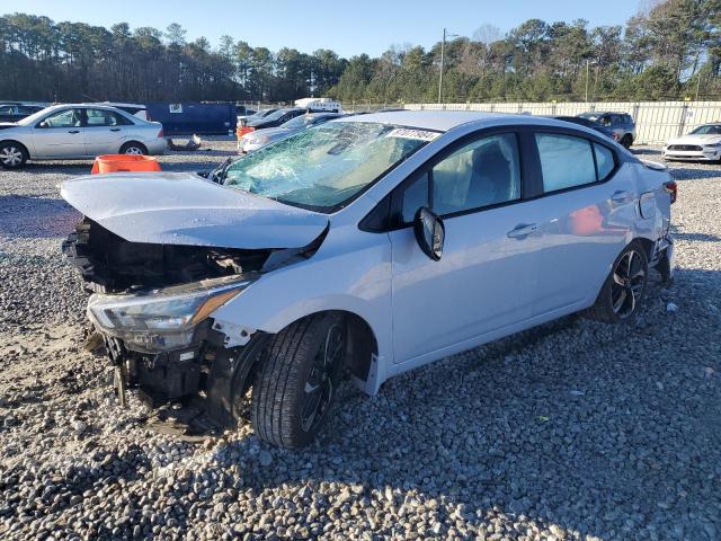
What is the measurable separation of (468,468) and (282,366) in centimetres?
106

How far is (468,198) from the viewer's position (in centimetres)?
333

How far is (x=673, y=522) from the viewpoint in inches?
98.1

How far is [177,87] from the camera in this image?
64812mm

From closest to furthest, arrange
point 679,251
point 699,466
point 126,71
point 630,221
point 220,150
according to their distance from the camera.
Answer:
point 699,466
point 630,221
point 679,251
point 220,150
point 126,71

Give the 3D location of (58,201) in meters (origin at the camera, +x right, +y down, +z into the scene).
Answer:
(-5.33, -1.22, 10.02)

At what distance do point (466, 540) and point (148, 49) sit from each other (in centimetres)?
7362

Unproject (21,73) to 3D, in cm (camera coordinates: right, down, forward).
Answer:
(-3317, -1926, 5566)

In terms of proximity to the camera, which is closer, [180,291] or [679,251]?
[180,291]

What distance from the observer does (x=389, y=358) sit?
3.03 m

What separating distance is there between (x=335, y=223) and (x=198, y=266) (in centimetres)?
74

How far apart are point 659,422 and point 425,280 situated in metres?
1.61

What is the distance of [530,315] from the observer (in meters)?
3.75

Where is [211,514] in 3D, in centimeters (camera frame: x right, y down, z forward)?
(-65, 106, 246)

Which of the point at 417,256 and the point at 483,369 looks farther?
the point at 483,369

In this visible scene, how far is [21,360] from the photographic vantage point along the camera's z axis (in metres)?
3.89

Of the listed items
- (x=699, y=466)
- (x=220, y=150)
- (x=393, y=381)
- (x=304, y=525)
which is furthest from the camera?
(x=220, y=150)

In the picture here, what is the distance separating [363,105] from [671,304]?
189 ft

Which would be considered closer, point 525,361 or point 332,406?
point 332,406

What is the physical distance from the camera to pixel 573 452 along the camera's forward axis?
298cm

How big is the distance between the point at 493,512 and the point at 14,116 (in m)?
22.9

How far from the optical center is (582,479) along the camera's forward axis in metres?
2.77

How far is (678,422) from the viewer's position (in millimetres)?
3266
